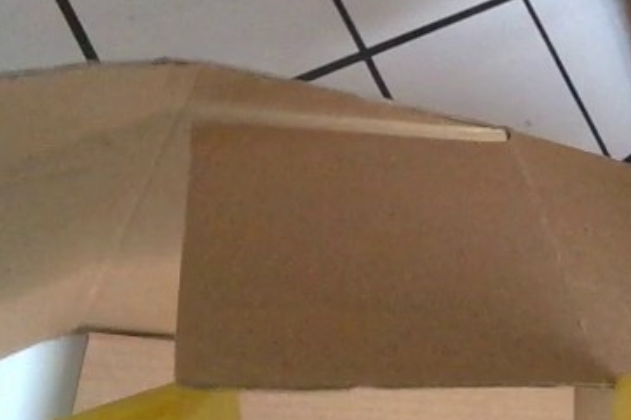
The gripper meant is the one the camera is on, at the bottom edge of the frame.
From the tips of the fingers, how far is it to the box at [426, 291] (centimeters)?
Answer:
1.6
